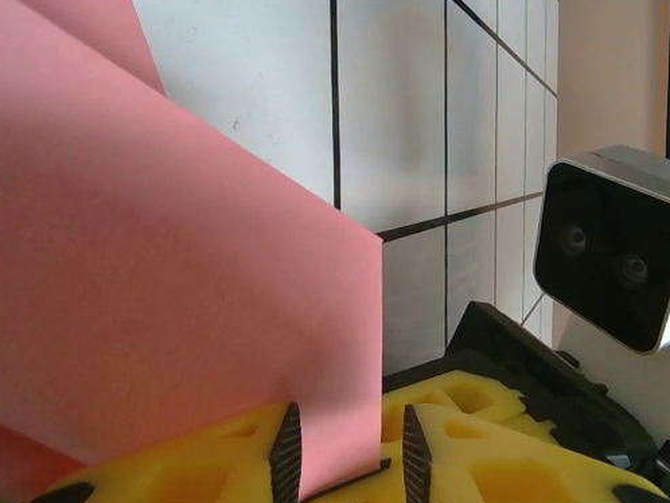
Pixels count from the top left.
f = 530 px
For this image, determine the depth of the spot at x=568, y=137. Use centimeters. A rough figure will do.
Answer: 63 cm
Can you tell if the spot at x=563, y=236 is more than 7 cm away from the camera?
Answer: Yes
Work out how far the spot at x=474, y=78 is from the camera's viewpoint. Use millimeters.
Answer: 271 mm
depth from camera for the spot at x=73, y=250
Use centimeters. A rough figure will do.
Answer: 7 cm
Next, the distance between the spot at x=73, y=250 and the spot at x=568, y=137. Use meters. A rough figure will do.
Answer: 0.66 m
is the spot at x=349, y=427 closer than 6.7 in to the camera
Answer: Yes
